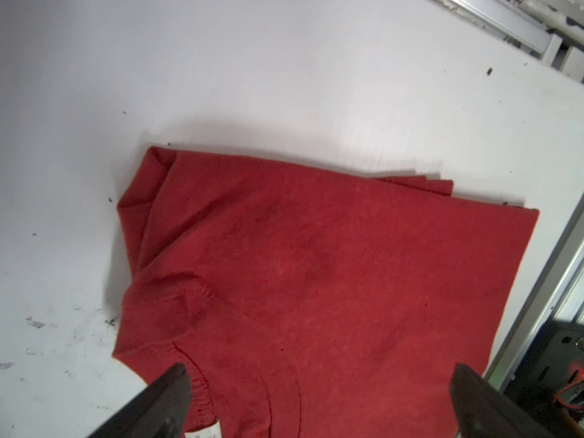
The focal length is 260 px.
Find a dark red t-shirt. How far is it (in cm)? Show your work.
Position in the image: (320, 288)
Edge pixels: (125, 296), (492, 340)
Size in the image = sqrt((492 - 125)**2 + (340 - 296)**2) = 370 px
Real size ~ 23.8 cm
Depth = focal length * real size / size in the image = 260 * 23.8 / 370 = 16.7 cm
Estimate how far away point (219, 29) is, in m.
0.110
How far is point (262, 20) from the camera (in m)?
0.112
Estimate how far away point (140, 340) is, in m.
0.134
